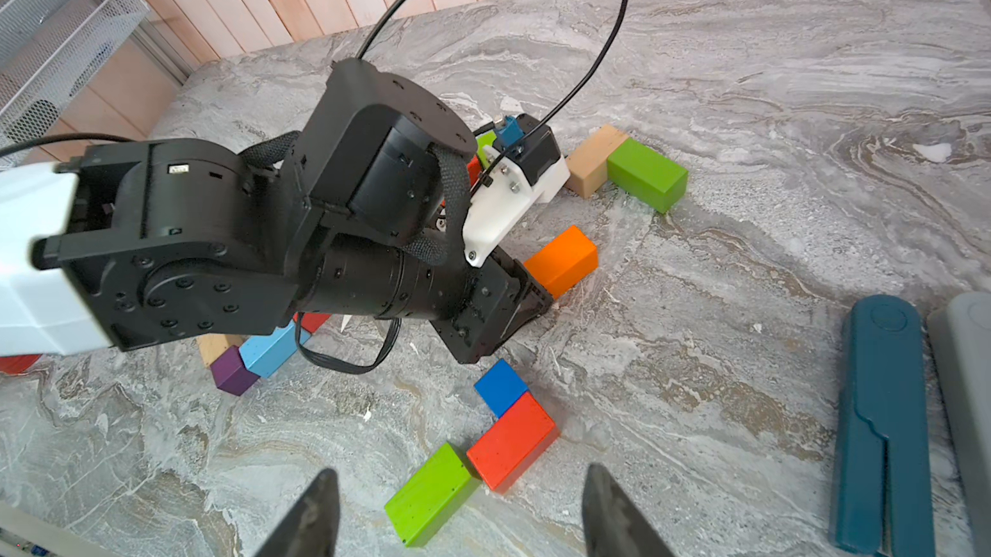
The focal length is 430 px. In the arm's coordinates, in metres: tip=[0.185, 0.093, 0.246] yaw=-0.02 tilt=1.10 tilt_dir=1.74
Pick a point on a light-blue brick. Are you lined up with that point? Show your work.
Light-blue brick: at (273, 350)
Where the gripper would land, going straight down: (588, 542)
Gap right in the image ≈ -0.268 m
Gap up in the image ≈ 0.143 m
Image right, in the arm's axes = (cos(yaw), sin(yaw)) = (cos(-0.02), sin(-0.02)) = (1.000, -0.020)
Image up, in the arm's axes = (-sin(yaw), cos(yaw)) = (0.020, 1.000)
Move = gap right · image right + gap up · image up = -0.268 · (1.000, -0.020) + 0.143 · (0.020, 1.000) = (-0.265, 0.148) m
Goal = tip + move = (0.185, 0.093) + (-0.265, 0.148) = (-0.080, 0.241) m
Distance to move = √((-0.265)² + 0.148²) = 0.304 m
Lined up (within 0.02 m)? 0.304 ≥ 0.02, so no
